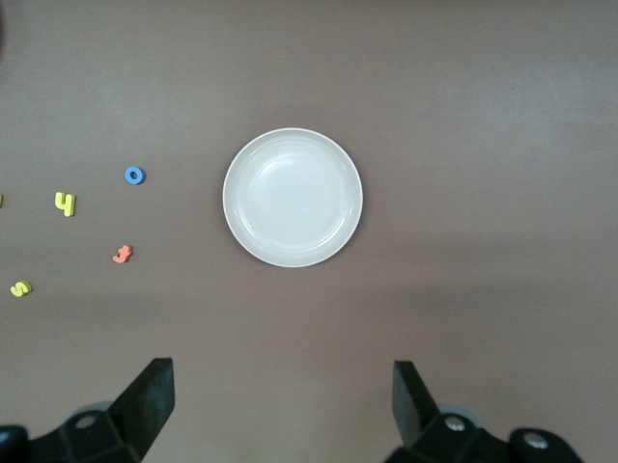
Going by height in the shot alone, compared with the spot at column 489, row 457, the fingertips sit higher.
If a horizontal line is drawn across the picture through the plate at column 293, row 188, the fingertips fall below it.
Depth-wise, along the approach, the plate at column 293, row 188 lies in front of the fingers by 39.5 cm.
